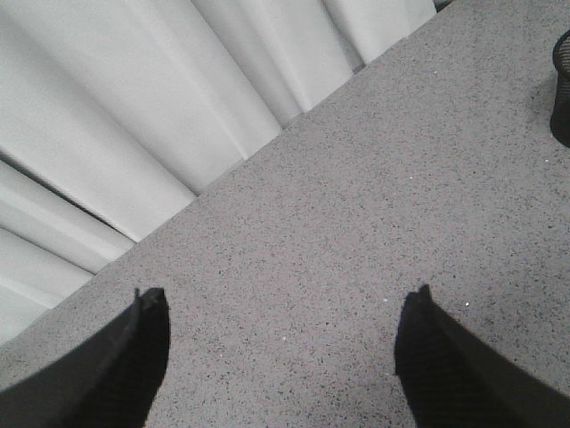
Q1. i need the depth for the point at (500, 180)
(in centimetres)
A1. 46.2 cm

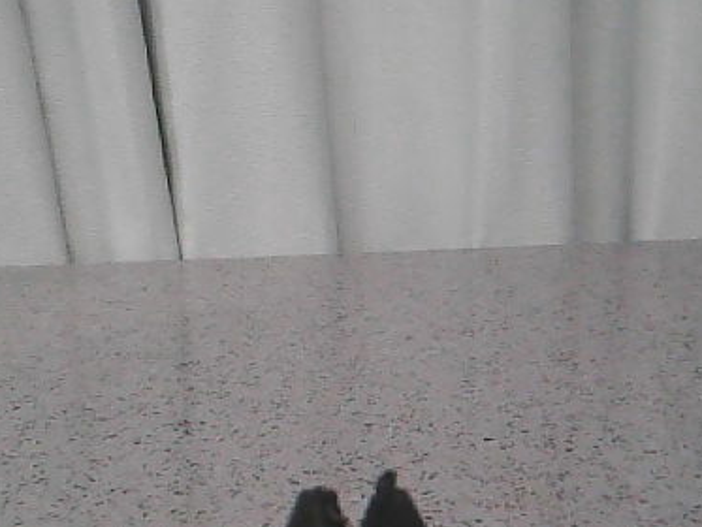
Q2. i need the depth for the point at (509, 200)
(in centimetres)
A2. 60.3 cm

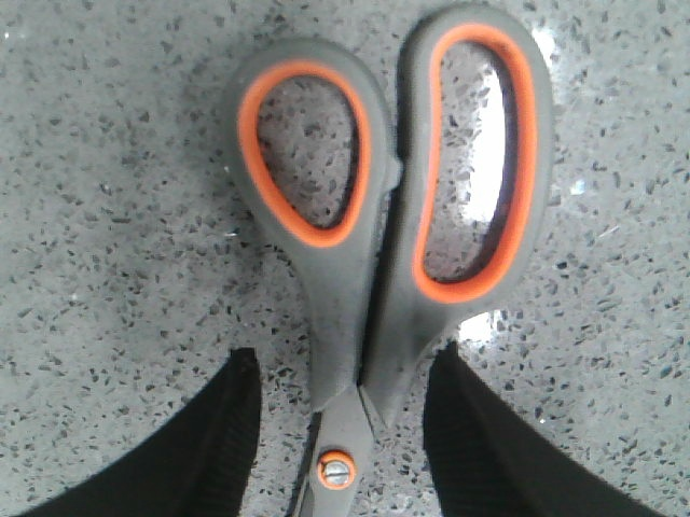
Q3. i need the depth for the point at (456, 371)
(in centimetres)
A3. 10.3 cm

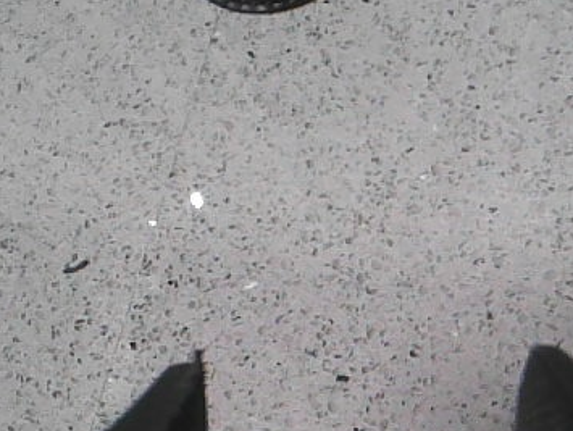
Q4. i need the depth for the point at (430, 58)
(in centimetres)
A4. 28.5 cm

